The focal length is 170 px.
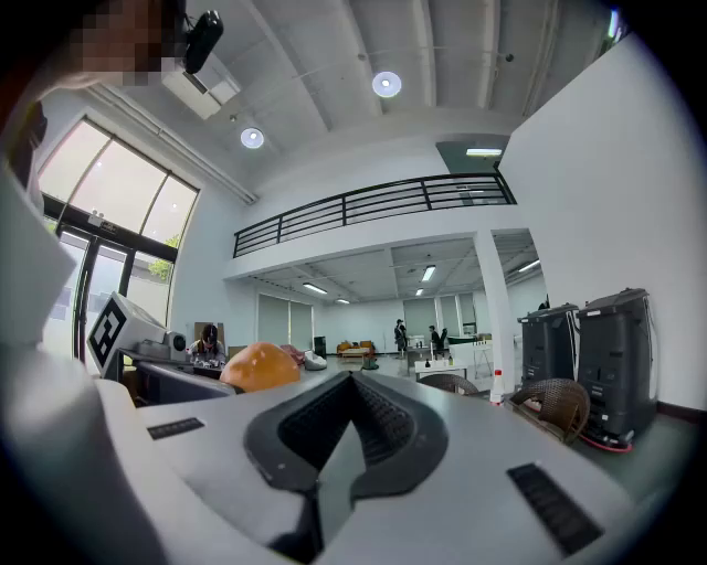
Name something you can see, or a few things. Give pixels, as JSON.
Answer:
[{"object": "food", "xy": [257, 365]}]

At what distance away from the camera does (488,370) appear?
3152 millimetres

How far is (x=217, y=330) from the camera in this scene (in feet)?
4.717

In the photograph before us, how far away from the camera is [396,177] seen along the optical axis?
280.4 cm

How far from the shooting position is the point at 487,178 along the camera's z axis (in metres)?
2.329

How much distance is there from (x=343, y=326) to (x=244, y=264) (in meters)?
4.744

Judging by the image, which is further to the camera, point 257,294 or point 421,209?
point 257,294

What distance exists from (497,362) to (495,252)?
150.0 centimetres

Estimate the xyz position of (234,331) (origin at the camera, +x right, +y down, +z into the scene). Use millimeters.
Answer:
(-2834, 1021, 3432)

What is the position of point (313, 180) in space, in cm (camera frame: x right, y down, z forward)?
(-90.4, -243.0, 329.7)

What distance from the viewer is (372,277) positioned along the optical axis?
4582mm

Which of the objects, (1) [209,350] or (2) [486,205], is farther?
(2) [486,205]

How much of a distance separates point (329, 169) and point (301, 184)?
742 mm

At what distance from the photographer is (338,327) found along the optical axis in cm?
699.8

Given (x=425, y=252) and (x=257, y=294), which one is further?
(x=257, y=294)

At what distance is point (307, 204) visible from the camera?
10.112 feet

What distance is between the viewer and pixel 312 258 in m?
2.741

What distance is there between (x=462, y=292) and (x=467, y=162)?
4.609 m
